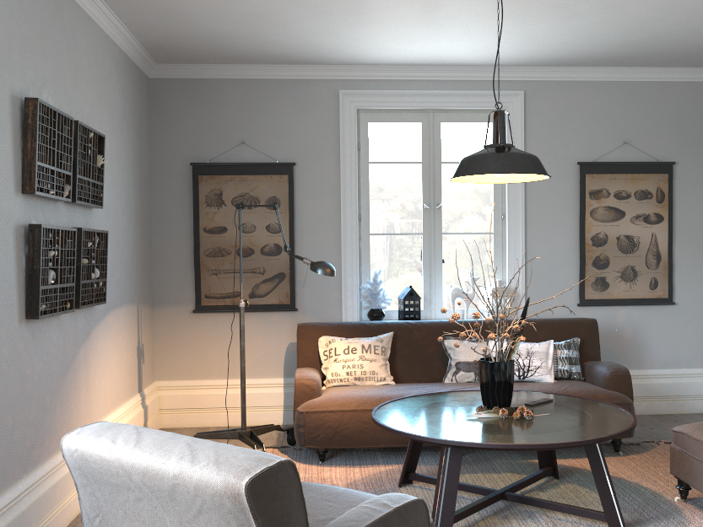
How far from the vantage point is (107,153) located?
4599 mm

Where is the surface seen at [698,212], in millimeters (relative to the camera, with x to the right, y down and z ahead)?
(2775, -412, 5902)

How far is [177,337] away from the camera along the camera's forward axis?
226 inches

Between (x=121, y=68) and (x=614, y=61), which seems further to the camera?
(x=614, y=61)

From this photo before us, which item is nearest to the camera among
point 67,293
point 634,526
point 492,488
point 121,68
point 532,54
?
point 634,526

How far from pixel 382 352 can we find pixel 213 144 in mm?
2090

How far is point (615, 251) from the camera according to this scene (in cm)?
584

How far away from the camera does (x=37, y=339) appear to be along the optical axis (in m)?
3.42

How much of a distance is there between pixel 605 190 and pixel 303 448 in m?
3.06

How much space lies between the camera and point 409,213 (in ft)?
19.2

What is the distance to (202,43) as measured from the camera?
513 cm

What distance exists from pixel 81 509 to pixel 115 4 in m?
3.10

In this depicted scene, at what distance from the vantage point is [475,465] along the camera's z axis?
4.49m

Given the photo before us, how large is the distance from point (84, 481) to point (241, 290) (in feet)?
8.42

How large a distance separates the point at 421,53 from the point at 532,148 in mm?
1189

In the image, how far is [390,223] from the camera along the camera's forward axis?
5.85 meters

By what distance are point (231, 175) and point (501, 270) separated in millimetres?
2219

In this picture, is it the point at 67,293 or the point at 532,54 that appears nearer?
the point at 67,293

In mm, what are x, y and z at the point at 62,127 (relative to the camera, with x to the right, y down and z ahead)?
(-1366, -641, 3601)

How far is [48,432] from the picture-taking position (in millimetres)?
3535

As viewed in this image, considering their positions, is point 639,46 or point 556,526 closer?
point 556,526

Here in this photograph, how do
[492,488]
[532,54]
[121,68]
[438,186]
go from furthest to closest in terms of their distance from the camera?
[438,186] > [532,54] > [121,68] > [492,488]

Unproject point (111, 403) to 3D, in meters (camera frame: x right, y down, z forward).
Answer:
(-1.46, 0.85, 4.59)
